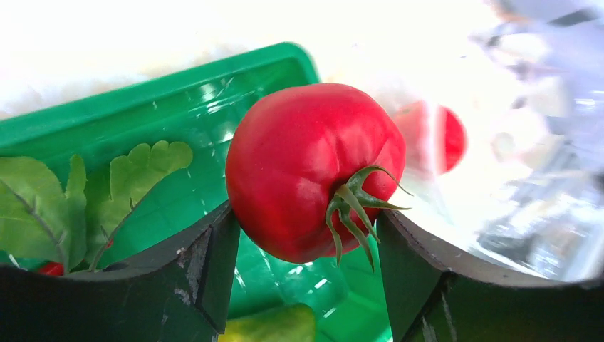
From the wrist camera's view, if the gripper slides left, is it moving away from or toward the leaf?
toward
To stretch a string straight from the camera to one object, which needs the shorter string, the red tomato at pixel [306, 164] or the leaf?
the red tomato
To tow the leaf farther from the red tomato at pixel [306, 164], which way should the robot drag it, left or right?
left
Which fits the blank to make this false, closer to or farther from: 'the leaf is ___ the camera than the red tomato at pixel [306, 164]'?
closer to
